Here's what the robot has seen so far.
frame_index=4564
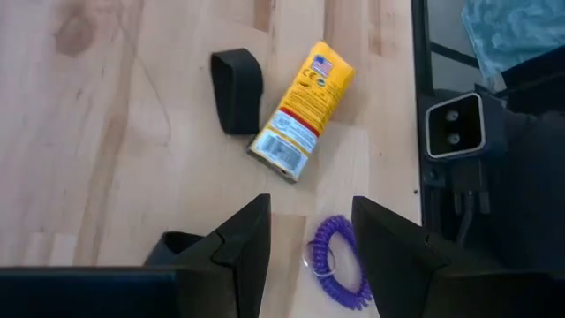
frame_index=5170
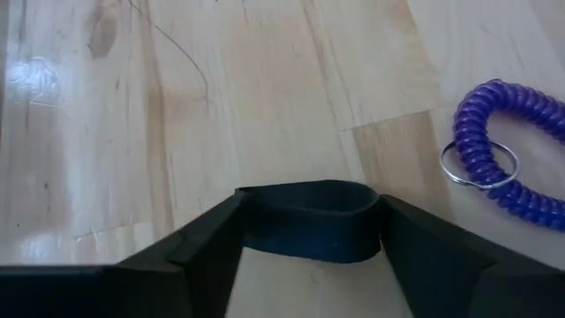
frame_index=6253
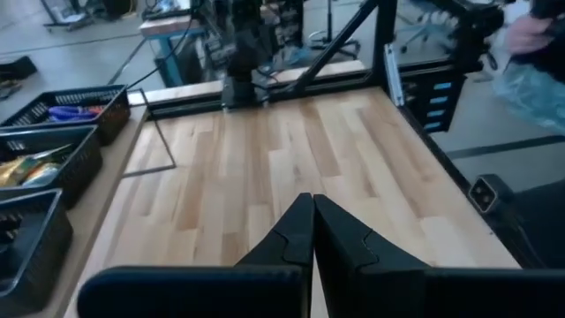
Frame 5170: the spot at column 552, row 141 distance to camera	10.1 centimetres
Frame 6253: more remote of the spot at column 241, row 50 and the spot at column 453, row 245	the spot at column 241, row 50
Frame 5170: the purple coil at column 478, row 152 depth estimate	9.8 centimetres
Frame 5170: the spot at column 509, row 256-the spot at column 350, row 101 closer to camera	the spot at column 509, row 256
